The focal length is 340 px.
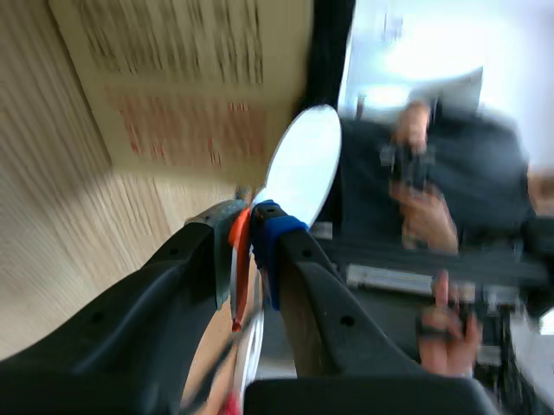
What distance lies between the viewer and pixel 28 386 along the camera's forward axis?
0.136 feet

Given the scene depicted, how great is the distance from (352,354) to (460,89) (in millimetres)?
2952

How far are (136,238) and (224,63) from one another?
13.6 cm

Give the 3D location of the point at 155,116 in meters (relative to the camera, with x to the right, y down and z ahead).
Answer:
(-0.056, -0.039, 0.148)

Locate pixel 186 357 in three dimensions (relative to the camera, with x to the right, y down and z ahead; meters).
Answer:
(-0.023, 0.037, 0.081)

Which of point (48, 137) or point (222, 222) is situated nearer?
point (222, 222)

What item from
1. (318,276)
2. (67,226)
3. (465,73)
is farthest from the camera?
(465,73)

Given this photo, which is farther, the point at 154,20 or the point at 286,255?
the point at 154,20

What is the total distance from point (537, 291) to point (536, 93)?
212.6 cm

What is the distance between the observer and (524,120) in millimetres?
2293

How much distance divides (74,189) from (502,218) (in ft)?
3.440

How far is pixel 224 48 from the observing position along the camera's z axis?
0.121 meters

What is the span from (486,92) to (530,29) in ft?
1.477

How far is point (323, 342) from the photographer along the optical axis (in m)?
0.057

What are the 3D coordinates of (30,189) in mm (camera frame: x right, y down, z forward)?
(-99, -6, 132)

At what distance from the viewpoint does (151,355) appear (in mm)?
62

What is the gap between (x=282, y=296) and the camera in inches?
3.55

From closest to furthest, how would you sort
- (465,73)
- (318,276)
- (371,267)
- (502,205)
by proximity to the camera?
(318,276)
(371,267)
(502,205)
(465,73)

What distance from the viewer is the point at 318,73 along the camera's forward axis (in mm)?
119

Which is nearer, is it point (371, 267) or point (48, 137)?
point (48, 137)

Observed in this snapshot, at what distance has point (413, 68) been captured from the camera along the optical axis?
252.3 cm

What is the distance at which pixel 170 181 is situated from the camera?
17.3 cm

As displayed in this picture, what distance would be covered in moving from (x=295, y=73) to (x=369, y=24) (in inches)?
102.17
